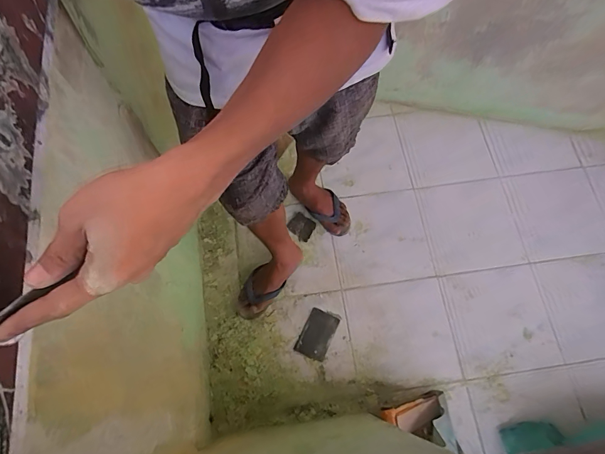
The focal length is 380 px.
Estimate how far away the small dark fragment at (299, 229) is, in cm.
124.7
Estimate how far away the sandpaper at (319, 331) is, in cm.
113.5
